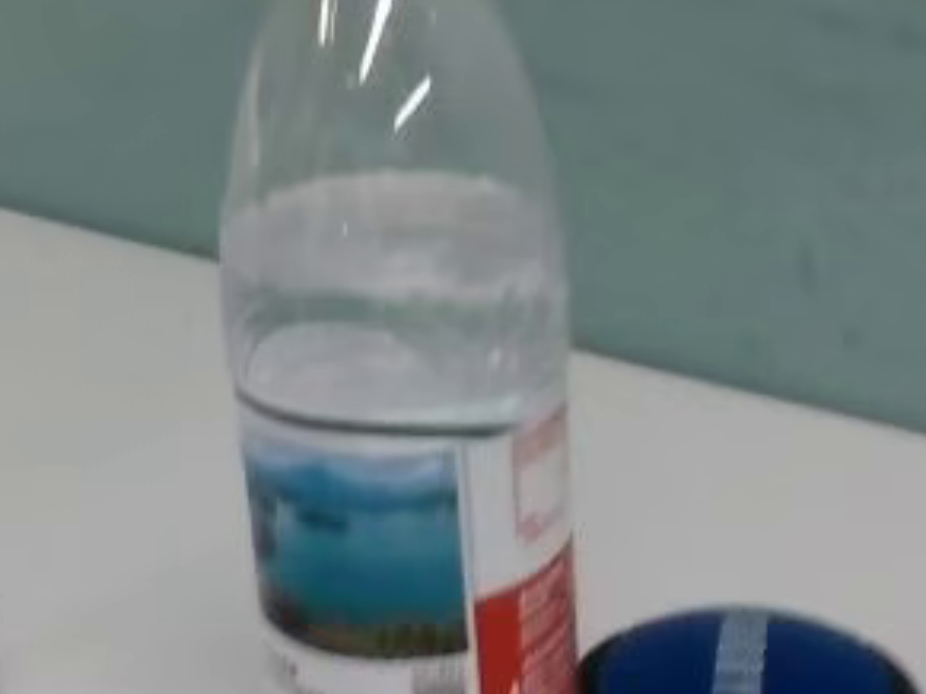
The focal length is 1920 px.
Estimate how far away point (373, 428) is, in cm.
33.2
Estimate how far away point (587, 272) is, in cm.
68.8
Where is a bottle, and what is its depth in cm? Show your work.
Location: (396, 278)
Edge pixels: (231, 358), (565, 344)
Size in pixels = √((565 - 231)² + (358 - 344)²) = 334 px
Physical size ≈ 6.0 cm
Depth = focal length · physical size / size in pixels = 1920 · 6.0 / 334 = 34.5 cm
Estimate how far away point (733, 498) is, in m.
0.589
